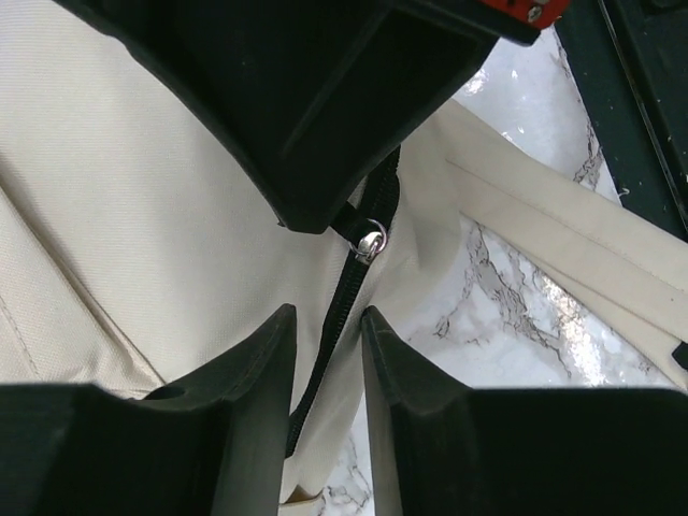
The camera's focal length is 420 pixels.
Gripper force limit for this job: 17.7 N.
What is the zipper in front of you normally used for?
It is used to open and close a fabric item such as a bag.
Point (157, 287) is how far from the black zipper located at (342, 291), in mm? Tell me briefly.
75 mm
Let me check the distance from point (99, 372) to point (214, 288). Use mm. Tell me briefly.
It's about 54 mm.
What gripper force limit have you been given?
17.7 N
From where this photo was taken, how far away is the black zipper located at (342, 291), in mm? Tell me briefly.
The black zipper located at (342, 291) sits about 146 mm away.
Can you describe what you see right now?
Black gripper parts are over a cream fabric item with a black zipper and a metal ring on its pull, lying on a white surface with grey marbling.
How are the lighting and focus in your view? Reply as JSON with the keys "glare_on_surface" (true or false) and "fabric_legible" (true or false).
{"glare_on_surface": true, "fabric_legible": true}
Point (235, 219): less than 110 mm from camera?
No
